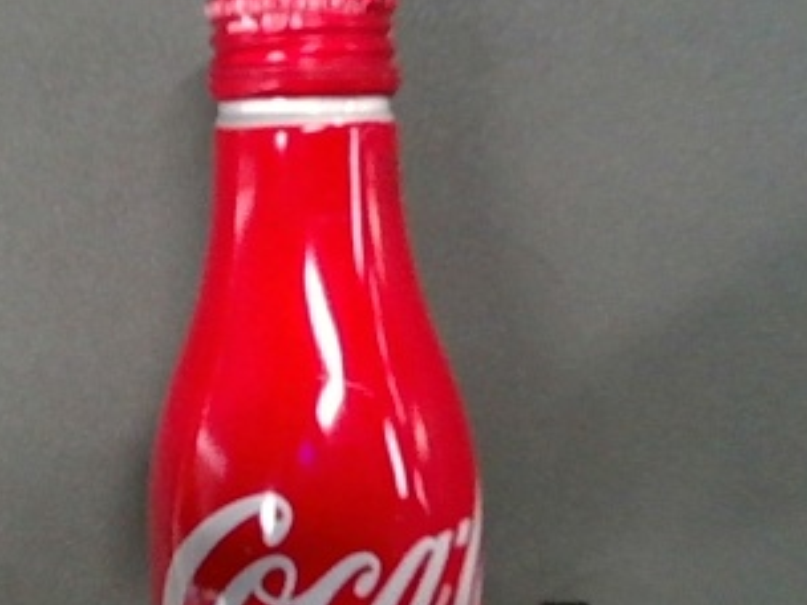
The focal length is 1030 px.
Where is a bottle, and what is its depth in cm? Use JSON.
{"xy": [311, 481], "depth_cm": 13.8}
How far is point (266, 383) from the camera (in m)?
0.141
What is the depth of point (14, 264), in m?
0.184
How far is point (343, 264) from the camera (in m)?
0.143
